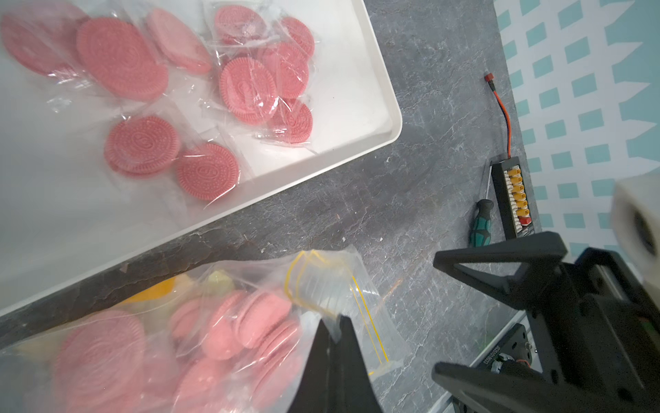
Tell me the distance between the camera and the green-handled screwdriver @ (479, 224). 35.6 cm.
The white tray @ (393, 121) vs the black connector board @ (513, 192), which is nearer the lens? The white tray.
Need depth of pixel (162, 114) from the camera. 18.0 cm.
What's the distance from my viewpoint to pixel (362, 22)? 27.3 cm.
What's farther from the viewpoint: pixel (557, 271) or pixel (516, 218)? Pixel (516, 218).
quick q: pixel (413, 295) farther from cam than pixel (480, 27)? Nope.
